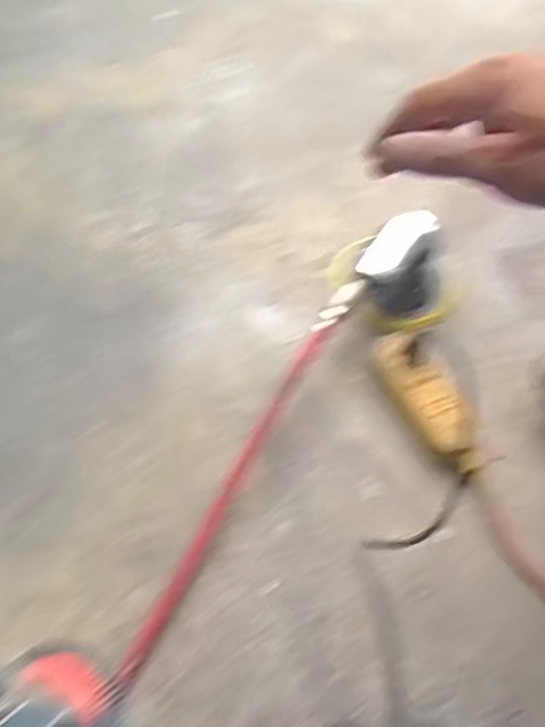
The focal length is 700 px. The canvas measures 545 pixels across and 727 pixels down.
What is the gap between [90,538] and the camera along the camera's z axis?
2.207 feet

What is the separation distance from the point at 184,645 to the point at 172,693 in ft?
0.13

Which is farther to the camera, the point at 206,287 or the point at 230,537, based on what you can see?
the point at 206,287

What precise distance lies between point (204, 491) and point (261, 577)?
0.333 feet

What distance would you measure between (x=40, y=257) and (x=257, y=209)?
0.915 feet

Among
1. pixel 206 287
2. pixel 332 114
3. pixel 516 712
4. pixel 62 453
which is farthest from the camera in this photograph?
pixel 332 114

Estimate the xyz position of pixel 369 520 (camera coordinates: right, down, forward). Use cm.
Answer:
(9.7, 15.7, 69.9)

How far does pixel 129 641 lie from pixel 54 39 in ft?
2.76

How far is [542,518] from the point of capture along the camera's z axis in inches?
27.63

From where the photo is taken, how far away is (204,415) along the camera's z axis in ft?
2.42

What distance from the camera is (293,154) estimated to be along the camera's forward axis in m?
0.95

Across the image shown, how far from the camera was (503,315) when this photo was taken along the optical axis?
83.7 cm

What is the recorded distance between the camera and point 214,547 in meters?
0.67

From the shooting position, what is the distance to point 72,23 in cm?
103.0

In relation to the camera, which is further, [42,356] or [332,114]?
[332,114]

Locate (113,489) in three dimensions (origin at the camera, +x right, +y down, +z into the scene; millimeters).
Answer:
(-157, 125, 697)

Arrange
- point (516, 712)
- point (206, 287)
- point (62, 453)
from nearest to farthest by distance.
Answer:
point (516, 712) < point (62, 453) < point (206, 287)

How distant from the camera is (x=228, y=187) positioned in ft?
3.04

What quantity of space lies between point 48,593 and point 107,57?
2.448ft

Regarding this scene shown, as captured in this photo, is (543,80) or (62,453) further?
(62,453)

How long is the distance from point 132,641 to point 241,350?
1.035ft

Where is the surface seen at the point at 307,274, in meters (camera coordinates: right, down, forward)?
(0.043, -0.108, 0.853)

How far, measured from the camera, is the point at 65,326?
2.499 ft
